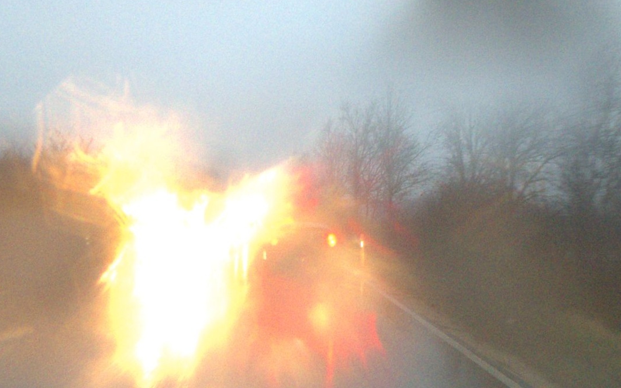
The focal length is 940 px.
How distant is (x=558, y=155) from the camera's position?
66.0 feet

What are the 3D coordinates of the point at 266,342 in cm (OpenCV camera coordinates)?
(-84, 270, 1797)

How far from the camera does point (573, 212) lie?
1866 cm

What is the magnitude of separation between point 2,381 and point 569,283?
44.1ft

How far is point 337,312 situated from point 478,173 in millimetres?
10848

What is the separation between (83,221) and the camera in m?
31.2

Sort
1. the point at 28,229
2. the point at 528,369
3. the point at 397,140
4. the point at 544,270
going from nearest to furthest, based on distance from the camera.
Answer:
the point at 528,369 < the point at 544,270 < the point at 28,229 < the point at 397,140

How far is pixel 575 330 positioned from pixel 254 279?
20.7ft

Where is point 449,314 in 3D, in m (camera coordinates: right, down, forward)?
(2.33, 1.93, 15.80)

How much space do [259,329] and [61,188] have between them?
94.7 ft

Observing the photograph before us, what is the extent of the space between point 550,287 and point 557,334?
8.71m

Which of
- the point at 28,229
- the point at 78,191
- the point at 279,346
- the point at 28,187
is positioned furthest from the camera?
the point at 78,191

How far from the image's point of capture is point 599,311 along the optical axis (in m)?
16.4

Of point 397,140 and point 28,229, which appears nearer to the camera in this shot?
point 28,229

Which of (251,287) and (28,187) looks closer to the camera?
(251,287)

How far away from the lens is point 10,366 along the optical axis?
9694mm

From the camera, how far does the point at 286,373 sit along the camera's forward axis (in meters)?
17.9

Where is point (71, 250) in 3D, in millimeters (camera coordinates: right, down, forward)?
(-7916, 1804, 31111)

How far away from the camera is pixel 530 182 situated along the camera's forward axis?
2706 centimetres

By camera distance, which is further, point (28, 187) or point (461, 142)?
point (28, 187)

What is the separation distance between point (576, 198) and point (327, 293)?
5533mm

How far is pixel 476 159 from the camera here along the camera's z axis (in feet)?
91.3

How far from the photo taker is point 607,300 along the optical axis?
1636cm
